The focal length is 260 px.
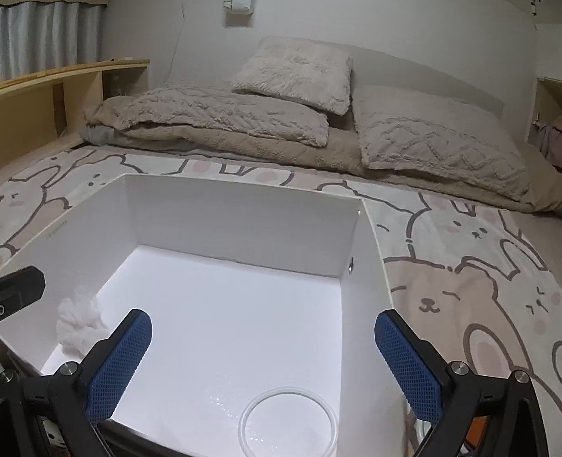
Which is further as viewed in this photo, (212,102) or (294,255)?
(212,102)

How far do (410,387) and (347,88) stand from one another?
899 millimetres

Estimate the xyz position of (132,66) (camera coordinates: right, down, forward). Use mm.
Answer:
(-636, -720, 862)

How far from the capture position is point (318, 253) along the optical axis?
12.52 inches

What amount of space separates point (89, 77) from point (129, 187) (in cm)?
84.0

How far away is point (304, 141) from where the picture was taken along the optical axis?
2.255 feet

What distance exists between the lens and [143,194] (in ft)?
1.014

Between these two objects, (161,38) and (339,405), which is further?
(161,38)

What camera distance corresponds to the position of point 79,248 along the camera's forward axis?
0.765ft

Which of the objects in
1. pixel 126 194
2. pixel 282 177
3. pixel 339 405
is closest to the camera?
pixel 339 405

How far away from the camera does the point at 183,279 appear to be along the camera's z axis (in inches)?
12.10

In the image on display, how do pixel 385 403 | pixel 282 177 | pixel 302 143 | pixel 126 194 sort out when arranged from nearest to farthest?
pixel 385 403 < pixel 126 194 < pixel 282 177 < pixel 302 143

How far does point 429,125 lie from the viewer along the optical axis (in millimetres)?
671

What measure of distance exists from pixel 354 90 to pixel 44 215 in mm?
1019

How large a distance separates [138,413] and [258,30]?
1209mm

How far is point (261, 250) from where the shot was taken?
32.8cm

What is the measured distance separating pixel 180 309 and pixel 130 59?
1132 mm

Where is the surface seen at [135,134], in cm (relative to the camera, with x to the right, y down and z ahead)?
(-44.1, -29.2, 68.4)

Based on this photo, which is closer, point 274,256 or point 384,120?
point 274,256

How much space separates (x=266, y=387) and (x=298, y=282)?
5.73 inches

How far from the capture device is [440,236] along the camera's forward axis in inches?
17.87

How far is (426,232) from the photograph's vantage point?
0.464 meters

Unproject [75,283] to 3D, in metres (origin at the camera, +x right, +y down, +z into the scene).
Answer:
(-0.232, 0.061, 0.228)
